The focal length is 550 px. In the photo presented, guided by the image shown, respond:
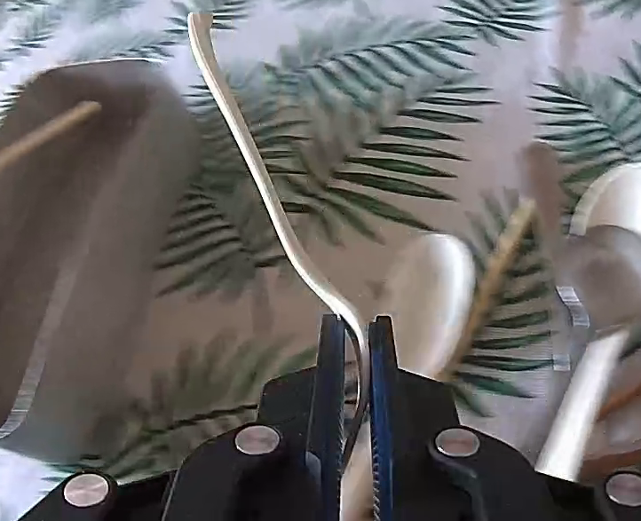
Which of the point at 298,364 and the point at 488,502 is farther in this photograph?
the point at 298,364

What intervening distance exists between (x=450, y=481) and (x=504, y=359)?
0.455 ft

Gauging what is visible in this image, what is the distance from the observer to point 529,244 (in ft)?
0.74

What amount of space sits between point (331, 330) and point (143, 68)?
216 millimetres

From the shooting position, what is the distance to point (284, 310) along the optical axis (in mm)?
241

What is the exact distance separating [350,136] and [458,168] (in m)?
0.06

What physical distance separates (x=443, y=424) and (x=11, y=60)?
1.657ft

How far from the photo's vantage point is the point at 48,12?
1.484 feet

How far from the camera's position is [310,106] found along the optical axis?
0.29 metres

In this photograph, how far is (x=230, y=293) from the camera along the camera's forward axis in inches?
9.93

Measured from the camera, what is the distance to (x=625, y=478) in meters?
0.07

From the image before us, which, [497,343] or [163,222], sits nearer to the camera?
[497,343]

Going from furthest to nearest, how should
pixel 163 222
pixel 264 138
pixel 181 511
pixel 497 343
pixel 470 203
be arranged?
pixel 264 138 → pixel 163 222 → pixel 470 203 → pixel 497 343 → pixel 181 511

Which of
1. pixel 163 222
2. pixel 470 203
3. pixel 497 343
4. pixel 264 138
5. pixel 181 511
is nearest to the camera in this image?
pixel 181 511

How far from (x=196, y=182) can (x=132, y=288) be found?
0.236 feet

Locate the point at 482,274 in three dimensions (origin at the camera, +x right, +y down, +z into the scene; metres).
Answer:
(0.068, 0.007, 0.225)

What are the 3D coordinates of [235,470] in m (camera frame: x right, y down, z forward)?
(-0.013, 0.031, 0.076)

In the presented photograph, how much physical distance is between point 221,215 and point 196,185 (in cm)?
2.8

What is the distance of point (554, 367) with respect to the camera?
199 mm

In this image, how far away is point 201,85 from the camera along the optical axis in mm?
329

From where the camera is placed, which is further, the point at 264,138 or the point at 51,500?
the point at 264,138

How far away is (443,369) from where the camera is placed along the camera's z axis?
0.669 feet

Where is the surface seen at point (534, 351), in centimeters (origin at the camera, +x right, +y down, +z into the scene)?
(8.4, 3.8, 20.4)
